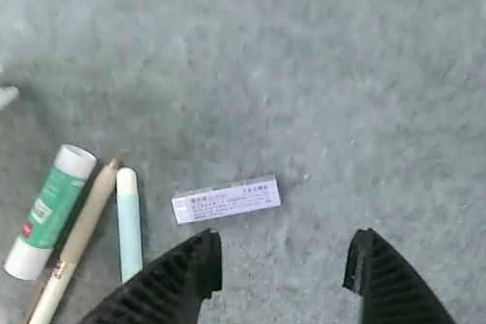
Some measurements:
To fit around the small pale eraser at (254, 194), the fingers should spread 0.017 m.
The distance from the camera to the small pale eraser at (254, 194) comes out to 0.252 m.
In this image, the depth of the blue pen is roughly 0.248 m.
